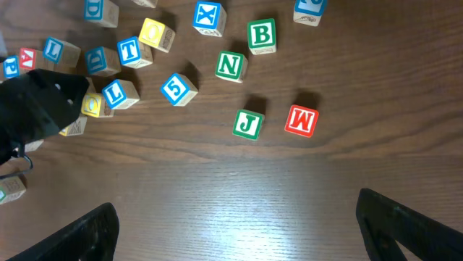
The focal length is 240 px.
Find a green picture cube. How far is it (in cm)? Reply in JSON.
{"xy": [249, 119], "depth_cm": 27.0}
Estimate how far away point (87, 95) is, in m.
0.319
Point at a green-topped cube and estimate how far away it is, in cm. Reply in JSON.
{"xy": [232, 62], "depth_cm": 26.9}
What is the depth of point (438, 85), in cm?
25.1
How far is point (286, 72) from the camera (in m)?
0.286
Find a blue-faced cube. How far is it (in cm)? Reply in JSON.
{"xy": [179, 90], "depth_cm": 28.7}
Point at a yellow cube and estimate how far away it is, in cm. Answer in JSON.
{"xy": [156, 36], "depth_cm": 28.9}
